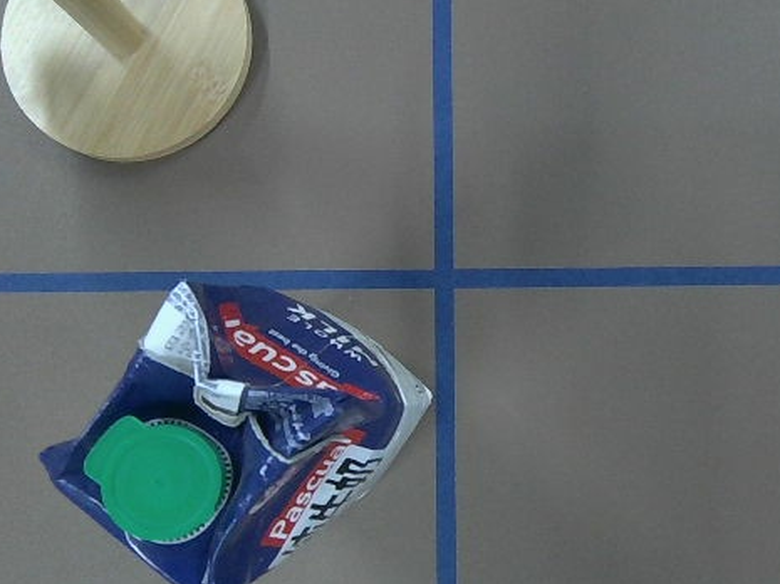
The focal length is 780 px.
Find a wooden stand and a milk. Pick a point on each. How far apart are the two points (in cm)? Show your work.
Wooden stand: at (123, 42), depth ≈ 39.0 cm
Milk: at (240, 438), depth ≈ 22.1 cm
Gap in the image plane ≈ 20.9 cm
Depth gap = 39.0 - 22.1 = 16.9 cm
Distance = sqrt(gap in the image plane^2 + depth gap^2) = sqrt(20.9^2 + 16.9^2) = 26.9 cm
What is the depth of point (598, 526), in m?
0.405
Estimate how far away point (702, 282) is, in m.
0.412
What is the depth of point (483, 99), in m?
0.415
